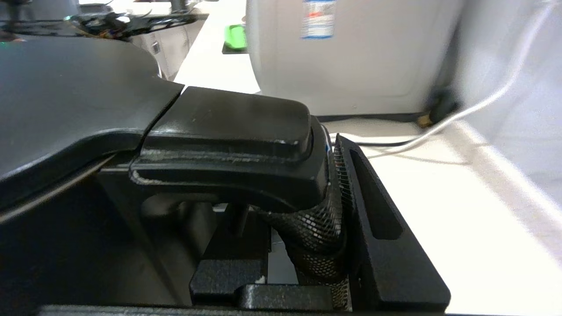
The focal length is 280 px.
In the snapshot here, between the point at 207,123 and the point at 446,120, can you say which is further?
the point at 446,120

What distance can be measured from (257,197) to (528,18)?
1.728ft

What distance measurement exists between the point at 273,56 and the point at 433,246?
37.9cm

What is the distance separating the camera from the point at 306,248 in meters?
0.08

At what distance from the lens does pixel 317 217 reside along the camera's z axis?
0.247 ft

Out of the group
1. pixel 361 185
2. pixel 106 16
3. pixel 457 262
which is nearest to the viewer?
pixel 361 185

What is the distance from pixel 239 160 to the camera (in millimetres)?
68

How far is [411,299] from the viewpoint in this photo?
0.06 metres

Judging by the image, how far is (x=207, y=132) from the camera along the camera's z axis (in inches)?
2.69

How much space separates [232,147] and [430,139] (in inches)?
22.60

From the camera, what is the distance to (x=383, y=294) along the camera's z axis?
0.203 feet

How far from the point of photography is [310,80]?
0.52 m

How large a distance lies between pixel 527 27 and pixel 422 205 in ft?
0.96

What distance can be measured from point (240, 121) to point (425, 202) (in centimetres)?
44.1

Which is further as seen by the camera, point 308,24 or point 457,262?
point 308,24

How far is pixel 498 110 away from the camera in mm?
450

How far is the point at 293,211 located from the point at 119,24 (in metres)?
1.47

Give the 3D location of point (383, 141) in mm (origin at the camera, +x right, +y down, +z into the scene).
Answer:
(192, -37, 548)

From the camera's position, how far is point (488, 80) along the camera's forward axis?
0.47 m

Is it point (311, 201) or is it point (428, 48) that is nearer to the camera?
point (311, 201)

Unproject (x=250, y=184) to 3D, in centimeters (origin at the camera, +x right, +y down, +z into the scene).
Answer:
(-0.8, 0.6, 6.8)

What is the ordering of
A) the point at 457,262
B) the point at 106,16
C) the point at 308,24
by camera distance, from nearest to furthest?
1. the point at 457,262
2. the point at 308,24
3. the point at 106,16

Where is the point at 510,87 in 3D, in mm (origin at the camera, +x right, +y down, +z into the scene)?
(342, -111, 427)
